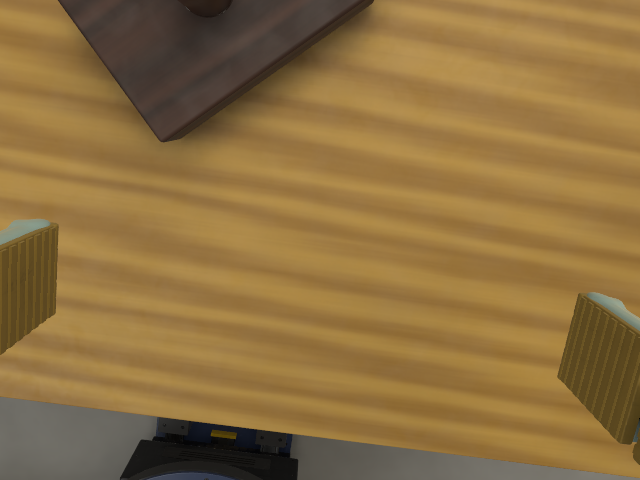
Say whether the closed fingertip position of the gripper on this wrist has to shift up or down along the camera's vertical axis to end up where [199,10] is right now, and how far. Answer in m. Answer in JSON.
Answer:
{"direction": "up", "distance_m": 0.239}

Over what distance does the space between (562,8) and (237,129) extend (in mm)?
399

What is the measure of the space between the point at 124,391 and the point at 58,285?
0.535 feet

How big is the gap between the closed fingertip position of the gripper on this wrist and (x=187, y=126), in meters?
0.463

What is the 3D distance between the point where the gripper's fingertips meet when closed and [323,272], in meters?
0.529

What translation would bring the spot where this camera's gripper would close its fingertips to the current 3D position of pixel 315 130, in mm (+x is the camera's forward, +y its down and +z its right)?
(490, -152, -4)

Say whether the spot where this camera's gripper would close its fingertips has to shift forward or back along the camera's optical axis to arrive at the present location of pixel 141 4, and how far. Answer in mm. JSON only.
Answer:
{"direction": "forward", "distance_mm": 384}

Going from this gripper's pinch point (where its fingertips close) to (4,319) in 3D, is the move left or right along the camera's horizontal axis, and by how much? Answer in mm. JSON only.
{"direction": "left", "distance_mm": 88}

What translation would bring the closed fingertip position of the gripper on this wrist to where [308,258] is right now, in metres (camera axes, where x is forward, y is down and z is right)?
(0.524, 0.002, -0.013)

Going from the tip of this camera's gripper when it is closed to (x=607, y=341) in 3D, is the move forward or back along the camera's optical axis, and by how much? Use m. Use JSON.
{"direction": "back", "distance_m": 0.023}

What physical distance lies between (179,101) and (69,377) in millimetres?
404

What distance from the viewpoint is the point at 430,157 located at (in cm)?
69.6

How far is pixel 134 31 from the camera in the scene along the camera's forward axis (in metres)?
0.588

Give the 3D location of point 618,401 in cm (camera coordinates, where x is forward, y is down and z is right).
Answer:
(16.8, 4.7, 8.7)

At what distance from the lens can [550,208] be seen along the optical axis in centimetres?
71.0

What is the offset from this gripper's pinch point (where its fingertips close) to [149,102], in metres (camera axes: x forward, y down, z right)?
(0.405, -0.165, -0.177)

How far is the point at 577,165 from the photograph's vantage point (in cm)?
69.9

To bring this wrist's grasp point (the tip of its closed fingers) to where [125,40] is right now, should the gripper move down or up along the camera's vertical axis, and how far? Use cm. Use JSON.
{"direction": "up", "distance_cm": 22.5}

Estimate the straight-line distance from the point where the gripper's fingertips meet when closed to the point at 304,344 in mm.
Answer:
562

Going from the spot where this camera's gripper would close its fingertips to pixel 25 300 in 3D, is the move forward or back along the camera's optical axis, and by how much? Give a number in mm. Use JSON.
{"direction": "back", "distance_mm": 23}
